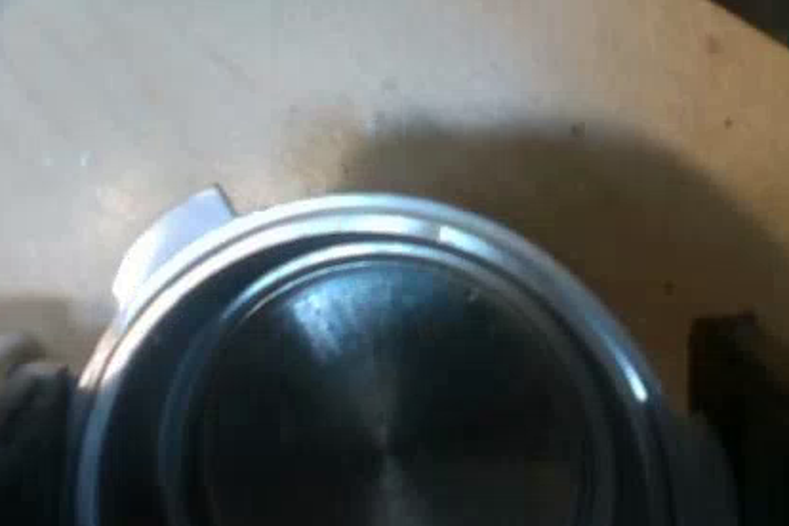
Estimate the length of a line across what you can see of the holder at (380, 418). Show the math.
Real span ≈ 5.3 cm
Edge pixels: (73, 398), (662, 398)
Span in the image = 662 − 73 = 589 px
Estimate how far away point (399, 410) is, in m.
0.118
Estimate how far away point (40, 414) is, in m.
0.103
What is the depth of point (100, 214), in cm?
15.3
